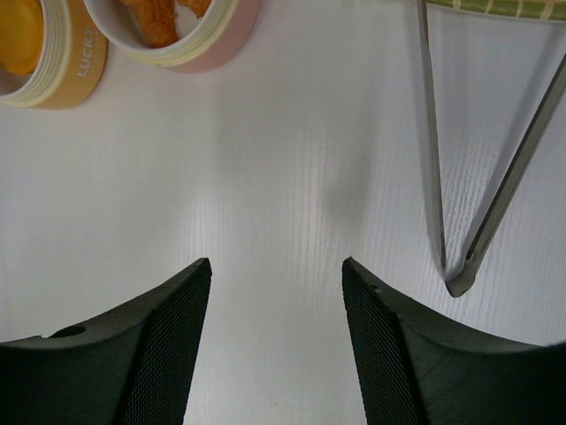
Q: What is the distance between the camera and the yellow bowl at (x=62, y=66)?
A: 25.9cm
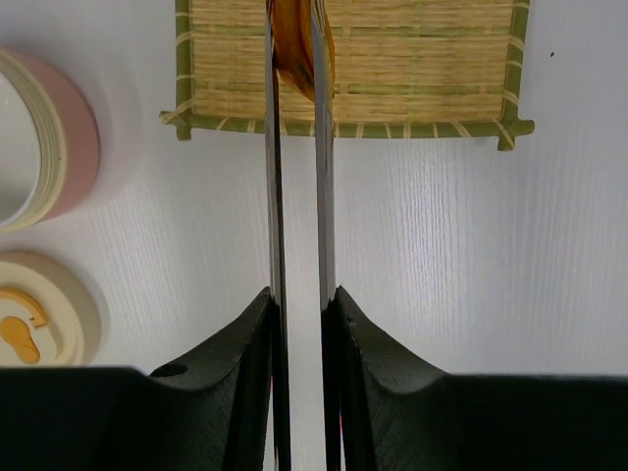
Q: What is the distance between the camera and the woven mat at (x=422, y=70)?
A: 23.5cm
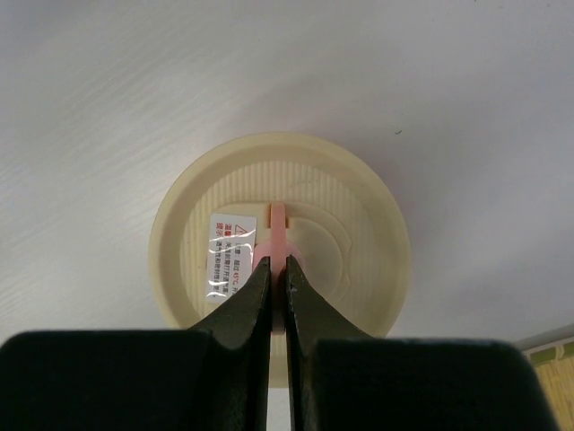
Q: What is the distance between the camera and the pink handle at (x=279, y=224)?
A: 14.4cm
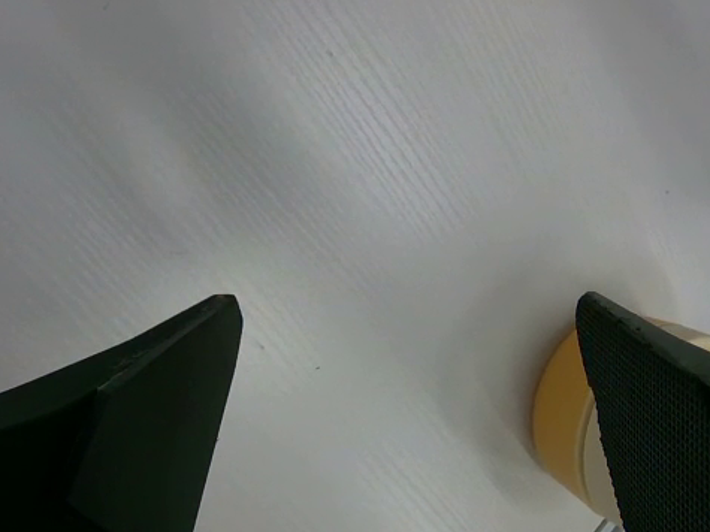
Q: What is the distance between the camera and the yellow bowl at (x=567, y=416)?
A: 31.2cm
